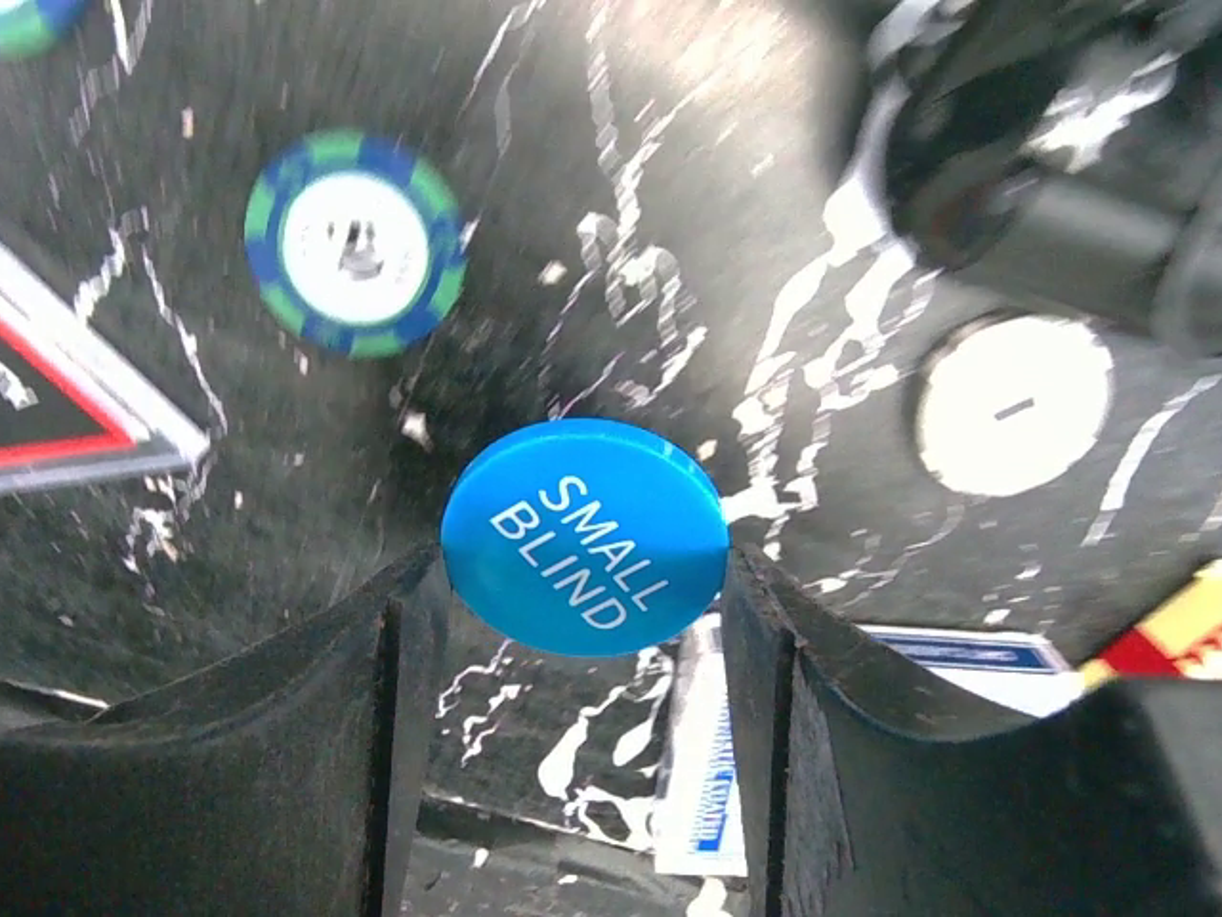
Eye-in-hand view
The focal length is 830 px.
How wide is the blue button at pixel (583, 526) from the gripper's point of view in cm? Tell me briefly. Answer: Best guess: 4.8 centimetres.
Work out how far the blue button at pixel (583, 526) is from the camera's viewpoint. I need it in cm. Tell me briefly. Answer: Approximately 13.6 centimetres.
